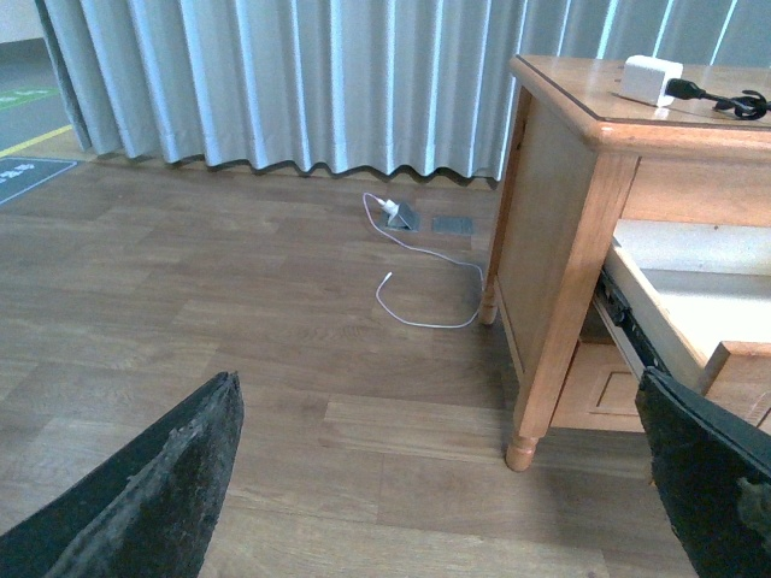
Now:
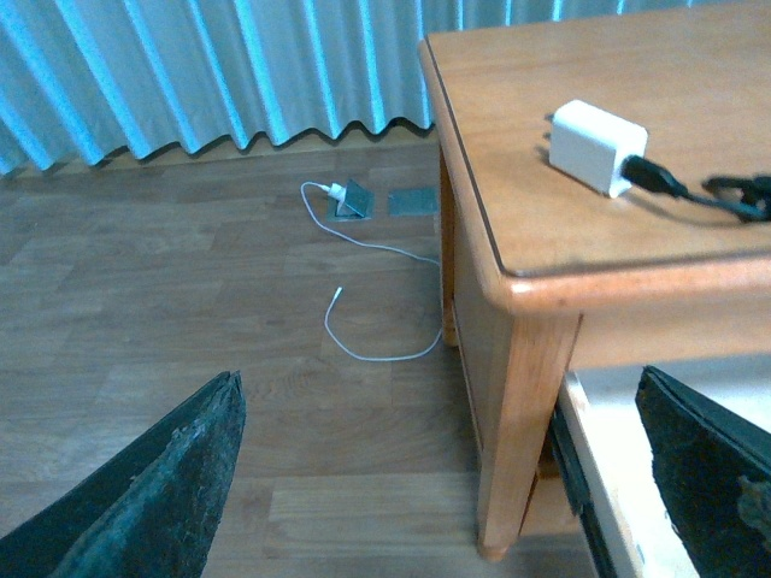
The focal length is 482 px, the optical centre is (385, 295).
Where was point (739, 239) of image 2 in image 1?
[734, 122]
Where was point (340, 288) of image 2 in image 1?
[390, 273]
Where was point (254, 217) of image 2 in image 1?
[315, 217]
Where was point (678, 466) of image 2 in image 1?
on the gripper
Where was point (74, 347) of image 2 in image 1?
[153, 284]
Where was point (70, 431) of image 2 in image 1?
[148, 341]
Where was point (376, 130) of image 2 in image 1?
[425, 173]
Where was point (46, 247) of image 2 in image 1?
[129, 213]
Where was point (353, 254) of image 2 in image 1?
[401, 253]
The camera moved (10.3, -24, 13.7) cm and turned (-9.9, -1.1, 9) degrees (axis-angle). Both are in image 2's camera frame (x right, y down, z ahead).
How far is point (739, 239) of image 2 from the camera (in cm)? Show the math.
In image 1: (734, 122)
Lens distortion: small
Corrected for the turn = (734, 122) rotated by (9.9, 1.1, -9) degrees = (740, -44)
Parallax in y = -44 - 239 = -283 px
Pixels from centre = -44 - 295 = -339 px
Depth = (focal length * move down - pixels from centre * move ahead) / parallax = (482 * (-24) - (-339) * 13.7) / (-283) = (-11568 - (-4644.3)) / (-283) = -6923.7 / (-283) = 24.5 cm
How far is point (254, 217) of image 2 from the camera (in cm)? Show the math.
In image 1: (315, 217)
Lens distortion: small
Corrected for the turn = (315, 217) rotated by (9.9, 1.1, -9) degrees = (303, 141)
Parallax in y = 141 - 217 = -76 px
Pixels from centre = 141 - 295 = -154 px
Depth = (focal length * move down - pixels from centre * move ahead) / parallax = (482 * (-24) - (-154) * 13.7) / (-76) = (-11568 - (-2109.8)) / (-76) = -9458.2 / (-76) = 124.5 cm
